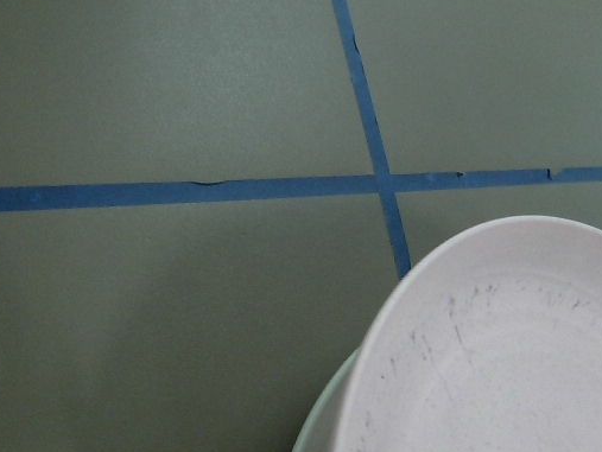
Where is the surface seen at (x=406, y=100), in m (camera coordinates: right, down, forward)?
(0.058, -0.069, 0.305)

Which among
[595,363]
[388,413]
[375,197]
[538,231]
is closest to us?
[388,413]

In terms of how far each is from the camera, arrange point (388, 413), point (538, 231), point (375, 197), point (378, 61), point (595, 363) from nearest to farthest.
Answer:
point (388, 413) < point (538, 231) < point (595, 363) < point (375, 197) < point (378, 61)

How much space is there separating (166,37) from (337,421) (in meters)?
0.188

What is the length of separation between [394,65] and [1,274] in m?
0.222

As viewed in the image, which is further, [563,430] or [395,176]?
[395,176]

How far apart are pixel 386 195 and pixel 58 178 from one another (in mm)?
153

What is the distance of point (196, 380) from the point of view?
0.214 metres

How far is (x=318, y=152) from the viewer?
271mm

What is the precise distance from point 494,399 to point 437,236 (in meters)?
0.095

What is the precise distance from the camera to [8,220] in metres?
0.202

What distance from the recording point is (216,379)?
0.218 metres

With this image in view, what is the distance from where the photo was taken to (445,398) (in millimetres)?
207

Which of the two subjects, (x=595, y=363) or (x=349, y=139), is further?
(x=349, y=139)

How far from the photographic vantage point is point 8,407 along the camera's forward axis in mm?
185

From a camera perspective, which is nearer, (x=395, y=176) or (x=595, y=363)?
(x=595, y=363)

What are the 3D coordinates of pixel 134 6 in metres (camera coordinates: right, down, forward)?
(-0.076, -0.101, 0.252)

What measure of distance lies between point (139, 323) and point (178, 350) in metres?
0.019

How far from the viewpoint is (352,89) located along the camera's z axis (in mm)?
291

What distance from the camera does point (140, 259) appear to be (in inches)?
8.62

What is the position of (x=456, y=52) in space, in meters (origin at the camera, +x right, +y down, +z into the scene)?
(0.092, -0.103, 0.331)

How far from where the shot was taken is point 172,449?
7.99 inches

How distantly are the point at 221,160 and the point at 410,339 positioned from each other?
11.4 cm
